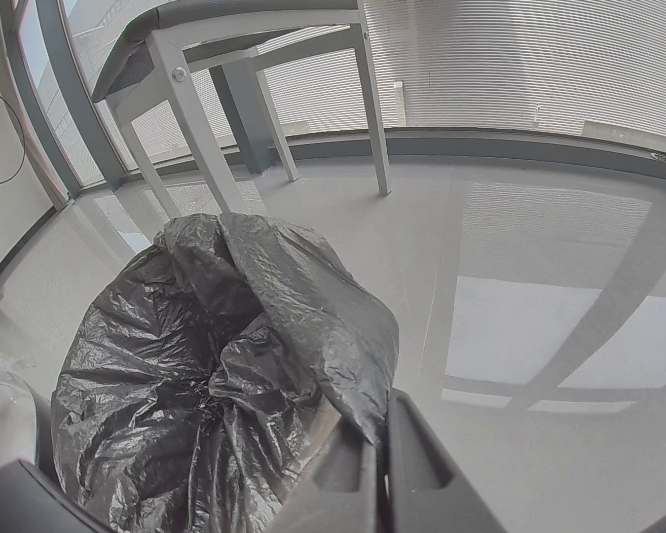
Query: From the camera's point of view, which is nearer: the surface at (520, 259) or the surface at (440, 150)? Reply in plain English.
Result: Of the surface at (520, 259) and the surface at (440, 150), the shallower in depth is the surface at (520, 259).
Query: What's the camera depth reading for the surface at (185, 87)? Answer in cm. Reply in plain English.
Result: The depth of the surface at (185, 87) is 22.1cm.
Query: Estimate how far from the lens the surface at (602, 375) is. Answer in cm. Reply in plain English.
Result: The surface at (602, 375) sits 21.5cm from the camera.
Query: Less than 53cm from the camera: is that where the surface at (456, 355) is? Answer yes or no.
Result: yes
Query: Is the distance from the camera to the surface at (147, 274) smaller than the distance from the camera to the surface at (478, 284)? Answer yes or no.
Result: yes
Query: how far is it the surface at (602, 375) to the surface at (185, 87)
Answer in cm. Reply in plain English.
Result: The distance of the surface at (602, 375) from the surface at (185, 87) is about 60.0cm.
